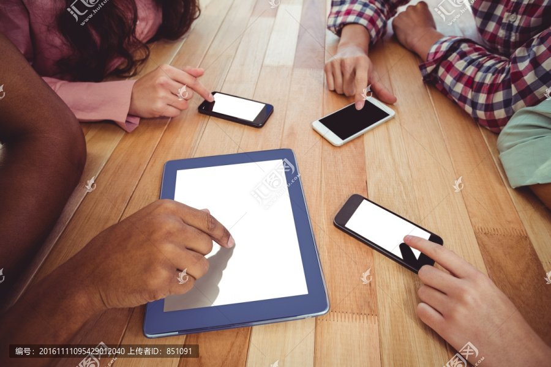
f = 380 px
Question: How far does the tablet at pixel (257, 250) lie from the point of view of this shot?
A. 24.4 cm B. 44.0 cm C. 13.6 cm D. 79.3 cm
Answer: B

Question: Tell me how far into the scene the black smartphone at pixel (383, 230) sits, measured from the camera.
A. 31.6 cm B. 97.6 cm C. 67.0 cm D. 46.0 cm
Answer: D

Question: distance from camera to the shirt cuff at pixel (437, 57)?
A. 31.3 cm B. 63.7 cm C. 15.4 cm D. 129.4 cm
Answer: B

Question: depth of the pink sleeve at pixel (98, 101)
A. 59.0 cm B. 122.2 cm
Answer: A

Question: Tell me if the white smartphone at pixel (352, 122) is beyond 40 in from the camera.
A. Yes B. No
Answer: B

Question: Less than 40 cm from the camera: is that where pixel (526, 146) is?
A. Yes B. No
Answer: B

